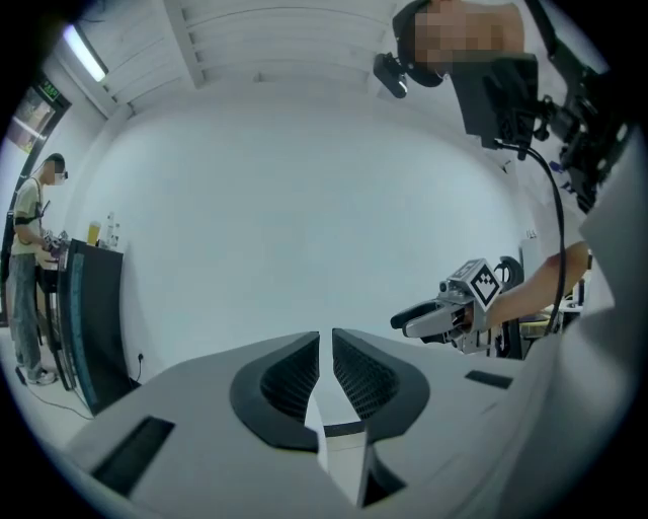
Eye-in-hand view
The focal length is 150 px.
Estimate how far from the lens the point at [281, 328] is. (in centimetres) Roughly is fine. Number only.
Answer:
69
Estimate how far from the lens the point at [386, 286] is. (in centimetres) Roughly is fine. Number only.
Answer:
80
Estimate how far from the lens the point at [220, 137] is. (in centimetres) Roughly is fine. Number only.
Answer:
78
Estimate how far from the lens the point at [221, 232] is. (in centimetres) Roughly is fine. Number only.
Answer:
72
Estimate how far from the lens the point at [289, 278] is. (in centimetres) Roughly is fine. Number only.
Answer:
74
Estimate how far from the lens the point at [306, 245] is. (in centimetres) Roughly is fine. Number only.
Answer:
77
